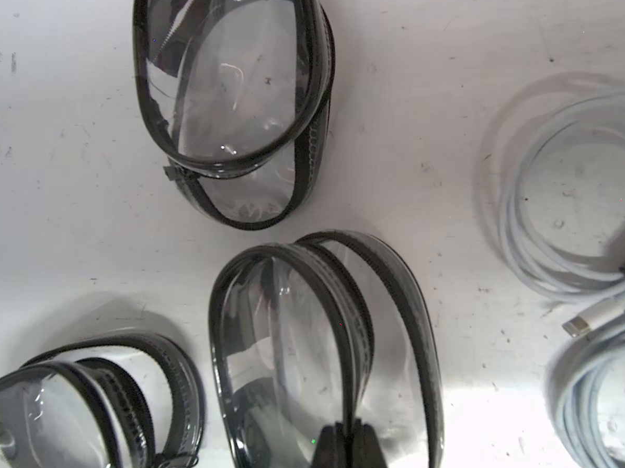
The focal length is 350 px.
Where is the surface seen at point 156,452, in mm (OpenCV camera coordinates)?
(-65, 87, 155)

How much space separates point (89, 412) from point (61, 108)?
0.483 feet

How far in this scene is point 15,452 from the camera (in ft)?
0.552

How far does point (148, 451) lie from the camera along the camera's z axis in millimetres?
150

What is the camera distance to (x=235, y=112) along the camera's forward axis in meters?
0.171

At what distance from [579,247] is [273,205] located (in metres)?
0.127

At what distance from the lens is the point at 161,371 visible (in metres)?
0.160

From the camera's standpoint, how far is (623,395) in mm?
124

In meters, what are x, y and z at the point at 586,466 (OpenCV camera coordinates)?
(0.107, 0.084, 0.126)

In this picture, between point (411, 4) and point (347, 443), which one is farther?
point (411, 4)

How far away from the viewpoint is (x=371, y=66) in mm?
154

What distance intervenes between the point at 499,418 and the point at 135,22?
8.30 inches

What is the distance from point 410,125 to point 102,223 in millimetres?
160

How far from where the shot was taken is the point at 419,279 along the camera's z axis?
0.147 meters

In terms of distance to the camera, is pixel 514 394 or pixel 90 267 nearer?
pixel 514 394

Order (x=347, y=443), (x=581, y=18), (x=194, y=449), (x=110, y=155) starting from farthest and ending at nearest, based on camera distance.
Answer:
(x=110, y=155), (x=194, y=449), (x=581, y=18), (x=347, y=443)

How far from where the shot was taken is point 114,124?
19.2 cm

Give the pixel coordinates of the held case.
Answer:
(323, 348)
